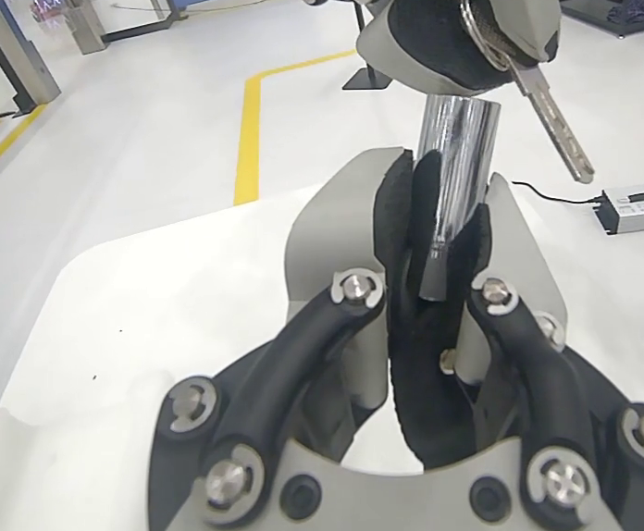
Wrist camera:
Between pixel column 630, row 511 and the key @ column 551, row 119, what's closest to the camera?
pixel column 630, row 511
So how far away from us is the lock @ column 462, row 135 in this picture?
9.6cm
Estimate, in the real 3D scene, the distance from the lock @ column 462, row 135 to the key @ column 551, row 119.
3.1cm
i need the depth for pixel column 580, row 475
6.1cm
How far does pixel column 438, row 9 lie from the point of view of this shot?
10.3cm
